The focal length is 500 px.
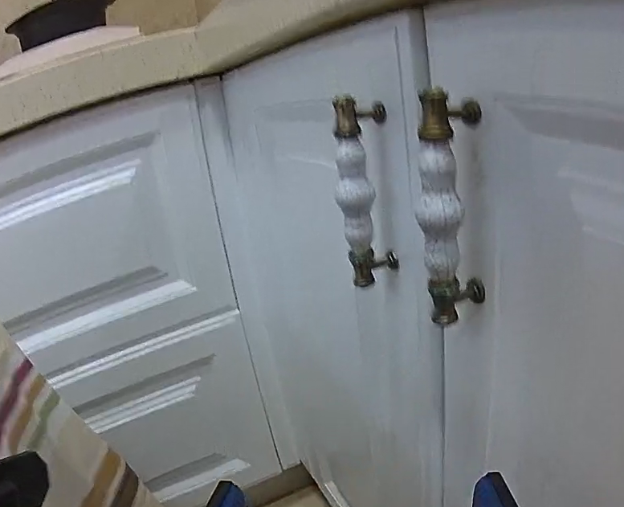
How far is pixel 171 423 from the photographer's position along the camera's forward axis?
67.6 cm

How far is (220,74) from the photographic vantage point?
587mm

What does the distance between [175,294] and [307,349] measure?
7.90 inches

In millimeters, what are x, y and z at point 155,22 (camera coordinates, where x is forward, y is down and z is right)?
(1030, -556, -367)

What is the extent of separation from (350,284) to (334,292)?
0.043 metres

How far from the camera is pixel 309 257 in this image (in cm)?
46.5

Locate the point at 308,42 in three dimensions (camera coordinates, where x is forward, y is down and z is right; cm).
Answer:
(34.5, -15.9, -0.5)

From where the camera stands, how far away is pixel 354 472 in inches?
20.78

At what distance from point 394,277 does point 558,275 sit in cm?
13.6

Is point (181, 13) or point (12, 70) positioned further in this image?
point (181, 13)

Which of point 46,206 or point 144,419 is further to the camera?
point 144,419

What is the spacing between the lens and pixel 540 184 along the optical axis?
0.636 feet

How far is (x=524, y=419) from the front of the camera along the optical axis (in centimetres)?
23.4

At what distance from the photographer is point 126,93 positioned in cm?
53.8

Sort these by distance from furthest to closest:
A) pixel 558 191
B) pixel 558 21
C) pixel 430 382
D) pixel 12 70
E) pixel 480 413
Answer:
1. pixel 12 70
2. pixel 430 382
3. pixel 480 413
4. pixel 558 191
5. pixel 558 21

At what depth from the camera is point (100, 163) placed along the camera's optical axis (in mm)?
553

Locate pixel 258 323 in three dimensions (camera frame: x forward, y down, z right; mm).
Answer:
(694, 98, -77)

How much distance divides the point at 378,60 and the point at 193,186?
0.390 m

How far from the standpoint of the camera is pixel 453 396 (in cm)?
29.8

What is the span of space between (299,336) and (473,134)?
1.293 ft

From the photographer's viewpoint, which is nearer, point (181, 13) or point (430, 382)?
point (430, 382)

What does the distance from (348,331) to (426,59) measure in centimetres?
25.1

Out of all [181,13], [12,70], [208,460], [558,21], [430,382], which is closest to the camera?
[558,21]
